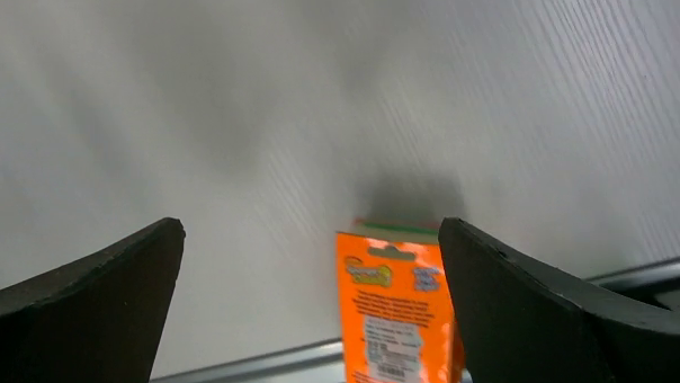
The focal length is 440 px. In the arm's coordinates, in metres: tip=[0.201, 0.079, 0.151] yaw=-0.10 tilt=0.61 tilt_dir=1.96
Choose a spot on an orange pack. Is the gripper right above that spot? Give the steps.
Orange pack: at (401, 338)
Going straight down, the gripper lands at: (380, 126)
Offset right in the image: about 0.029 m
Offset up in the image: about -0.117 m
Image right, in the arm's axes = (cos(yaw), sin(yaw)) = (cos(-0.10), sin(-0.10)) = (0.995, -0.100)
Image up, in the arm's axes = (-sin(yaw), cos(yaw)) = (0.100, 0.995)
Move = offset right * image right + offset up * image up = 0.029 * (0.995, -0.100) + (-0.117) * (0.100, 0.995) = (0.017, -0.119) m
Goal = tip + move = (0.201, 0.079) + (0.017, -0.119) = (0.218, -0.040) m
Length of the move = sqrt(0.017^2 + (-0.119)^2) = 0.120 m
Lined up (within 0.02 m)? 0.120 >= 0.02, so no
